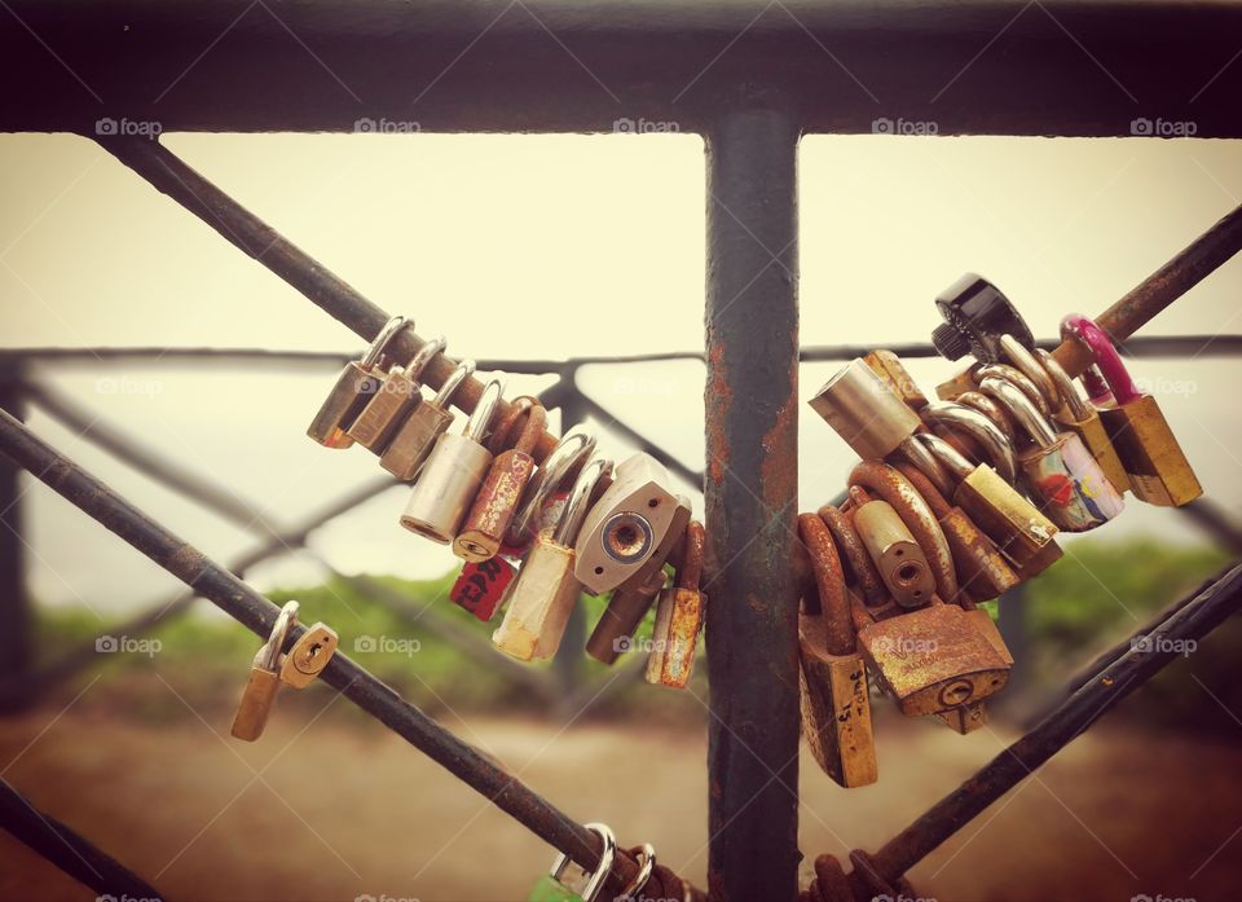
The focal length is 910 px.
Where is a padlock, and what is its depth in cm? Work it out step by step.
Position in the image: (832, 669)
Edge pixels: (811, 514), (848, 786)
Size in the image = √((848 − 811)² + (786 − 514)²) = 275 px
Real size ≈ 9.1 cm
Distance from the camera = focal length × real size / size in the image = 910 × 9.1 / 275 = 30.1 cm
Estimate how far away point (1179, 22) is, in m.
0.293
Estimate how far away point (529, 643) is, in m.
0.290
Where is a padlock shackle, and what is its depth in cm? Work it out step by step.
Position in the image: (977, 432)
Edge pixels: (932, 401), (1017, 466)
Size in the image = √((1017 − 932)² + (466 − 401)²) = 107 px
Real size ≈ 3.7 cm
Distance from the camera = focal length × real size / size in the image = 910 × 3.7 / 107 = 31.5 cm
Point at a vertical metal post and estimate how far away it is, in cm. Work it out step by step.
Position in the image: (751, 509)
Edge pixels: (751, 108), (751, 897)
Size in the image = 897 − 108 = 789 px
Real size ≈ 26.2 cm
Distance from the camera = focal length × real size / size in the image = 910 × 26.2 / 789 = 30.2 cm
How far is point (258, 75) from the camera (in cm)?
29.8
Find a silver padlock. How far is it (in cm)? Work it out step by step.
Position in the image: (453, 474)
Edge pixels: (422, 535), (500, 381)
Size in the image = √((500 − 422)² + (535 − 381)²) = 173 px
Real size ≈ 5.6 cm
Distance from the camera = focal length × real size / size in the image = 910 × 5.6 / 173 = 29.5 cm
